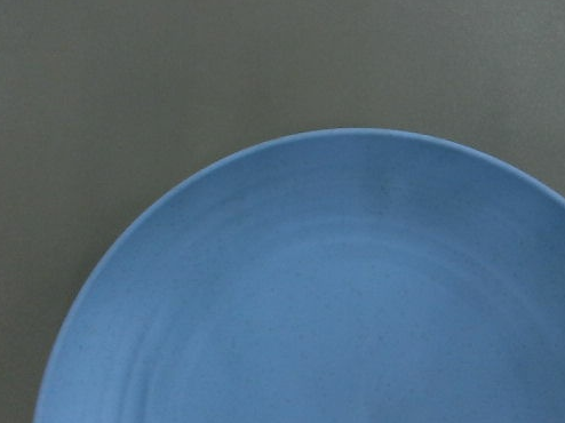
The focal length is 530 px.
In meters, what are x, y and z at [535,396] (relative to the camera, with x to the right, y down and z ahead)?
(0.092, 0.067, 0.192)

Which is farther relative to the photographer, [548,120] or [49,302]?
[49,302]

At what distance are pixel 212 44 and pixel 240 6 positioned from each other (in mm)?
23

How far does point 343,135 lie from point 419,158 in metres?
0.030

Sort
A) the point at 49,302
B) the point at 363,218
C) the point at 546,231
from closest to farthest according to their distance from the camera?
1. the point at 546,231
2. the point at 363,218
3. the point at 49,302

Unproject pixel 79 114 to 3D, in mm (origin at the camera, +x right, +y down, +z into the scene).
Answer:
(-96, -46, 251)

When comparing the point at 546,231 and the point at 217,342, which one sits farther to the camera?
the point at 217,342

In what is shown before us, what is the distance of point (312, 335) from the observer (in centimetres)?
21.0

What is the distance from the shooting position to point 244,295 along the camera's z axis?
215 millimetres

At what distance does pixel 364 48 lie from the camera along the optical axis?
9.21 inches

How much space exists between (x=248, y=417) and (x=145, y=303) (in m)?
0.059

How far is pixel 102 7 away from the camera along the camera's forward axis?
26.2 centimetres

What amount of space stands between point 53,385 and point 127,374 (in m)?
0.026

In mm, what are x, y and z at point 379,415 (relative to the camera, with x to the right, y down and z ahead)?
(36, 76, 200)

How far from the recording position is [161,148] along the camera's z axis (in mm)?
240

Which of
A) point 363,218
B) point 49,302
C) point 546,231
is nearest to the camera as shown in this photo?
point 546,231

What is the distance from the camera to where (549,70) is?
0.714 ft

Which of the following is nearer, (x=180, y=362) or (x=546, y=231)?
(x=546, y=231)

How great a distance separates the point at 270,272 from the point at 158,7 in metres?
0.142

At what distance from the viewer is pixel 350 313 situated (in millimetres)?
209

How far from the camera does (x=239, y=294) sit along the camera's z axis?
21.6 cm

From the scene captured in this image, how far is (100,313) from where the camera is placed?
0.661 ft

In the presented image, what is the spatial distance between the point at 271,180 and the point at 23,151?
127 mm
